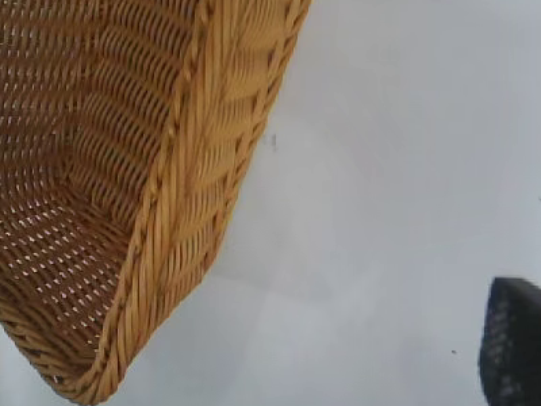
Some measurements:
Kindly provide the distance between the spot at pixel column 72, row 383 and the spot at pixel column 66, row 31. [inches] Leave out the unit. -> 7.2
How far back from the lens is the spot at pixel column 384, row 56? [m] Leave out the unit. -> 0.286
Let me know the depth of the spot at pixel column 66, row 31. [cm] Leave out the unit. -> 36.3
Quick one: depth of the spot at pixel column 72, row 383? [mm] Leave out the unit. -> 293
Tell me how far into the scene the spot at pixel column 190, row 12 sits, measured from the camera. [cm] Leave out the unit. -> 33.6
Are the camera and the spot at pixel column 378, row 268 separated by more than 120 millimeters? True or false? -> true
